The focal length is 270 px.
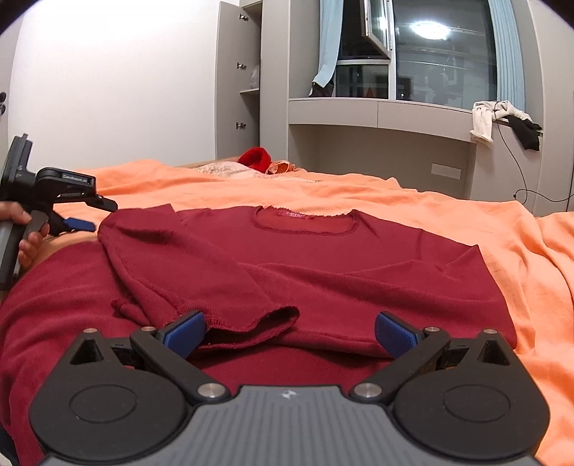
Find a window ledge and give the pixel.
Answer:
[380, 111]

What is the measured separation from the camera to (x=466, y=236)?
0.365 metres

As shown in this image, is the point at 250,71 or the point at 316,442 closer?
the point at 316,442

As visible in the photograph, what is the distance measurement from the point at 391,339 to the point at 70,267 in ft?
1.057

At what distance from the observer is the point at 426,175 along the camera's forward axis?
1938mm

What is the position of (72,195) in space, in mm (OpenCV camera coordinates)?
(-282, -72, 253)

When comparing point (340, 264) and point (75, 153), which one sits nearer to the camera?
point (340, 264)

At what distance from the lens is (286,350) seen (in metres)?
0.165

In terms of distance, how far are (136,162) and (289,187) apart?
1.901ft

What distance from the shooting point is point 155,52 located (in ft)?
4.242

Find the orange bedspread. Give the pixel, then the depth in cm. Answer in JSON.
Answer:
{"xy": [466, 214], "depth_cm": 45.2}

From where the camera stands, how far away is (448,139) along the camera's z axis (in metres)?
1.723

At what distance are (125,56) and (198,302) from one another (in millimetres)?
1897

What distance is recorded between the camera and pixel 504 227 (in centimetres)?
38.7

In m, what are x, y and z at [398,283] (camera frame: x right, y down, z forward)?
(0.103, 0.031, 0.243)

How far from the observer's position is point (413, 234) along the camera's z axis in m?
0.351

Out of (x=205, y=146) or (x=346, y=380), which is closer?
(x=346, y=380)

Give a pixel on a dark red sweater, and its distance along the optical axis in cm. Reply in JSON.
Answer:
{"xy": [323, 258], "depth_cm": 29.3}

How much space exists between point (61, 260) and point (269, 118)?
2.018 metres

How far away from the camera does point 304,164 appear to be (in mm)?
2205
